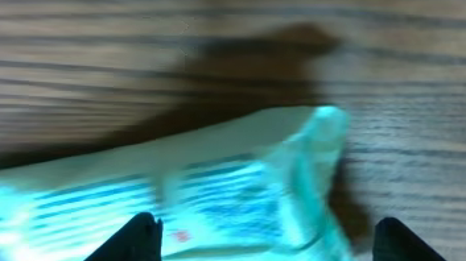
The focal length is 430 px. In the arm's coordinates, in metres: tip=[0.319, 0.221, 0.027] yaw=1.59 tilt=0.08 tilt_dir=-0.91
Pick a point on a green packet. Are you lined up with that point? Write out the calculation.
Green packet: at (231, 179)
Going straight down, the gripper lands at: (279, 219)
Offset right in the picture ≈ -0.012 m
Offset up in the picture ≈ 0.008 m
Picture right, in the arm's axes = (cos(yaw), sin(yaw)) = (cos(1.59), sin(1.59)) = (-0.019, 1.000)
Picture up, in the arm's axes = (-sin(yaw), cos(yaw)) = (-1.000, -0.019)
Move = offset right × picture right + offset up × picture up = -0.012 × (-0.019, 1.000) + 0.008 × (-1.000, -0.019) = (-0.008, -0.012) m
Target = tip + move = (0.319, 0.221) + (-0.008, -0.012) = (0.311, 0.209) m
Length of the move = √((-0.008)² + (-0.012)²) = 0.014 m
Lined up (within 0.02 m)? 0.014 < 0.02, so yes
